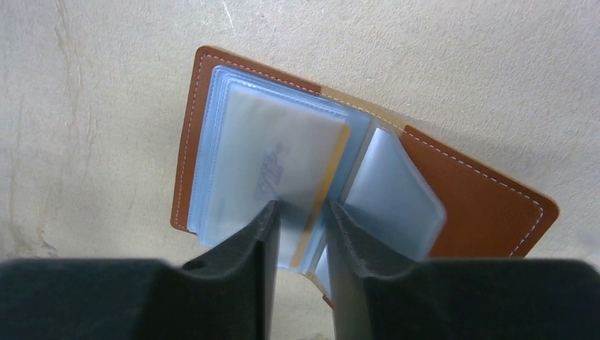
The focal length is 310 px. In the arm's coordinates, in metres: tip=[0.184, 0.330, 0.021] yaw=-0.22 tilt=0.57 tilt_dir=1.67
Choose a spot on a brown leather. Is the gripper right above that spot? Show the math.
Brown leather: pixel (501, 215)
Going straight down, the gripper lands at: (305, 200)
Offset right in the picture ≈ 0.095 m
Offset up in the picture ≈ -0.002 m
Picture right, in the arm's axes = (cos(yaw), sin(yaw)) = (cos(-0.22), sin(-0.22)) = (0.976, -0.218)
Picture up, in the arm's axes = (-sin(yaw), cos(yaw)) = (0.218, 0.976)
Move = offset right × picture right + offset up × picture up = 0.095 × (0.976, -0.218) + (-0.002) × (0.218, 0.976) = (0.092, -0.023) m
New position = tip + move = (0.184, 0.330) + (0.092, -0.023) = (0.276, 0.307) m
Length of the move = √(0.092² + (-0.023)²) = 0.095 m
Lined up (within 0.02 m)? 0.095 ≥ 0.02, so no
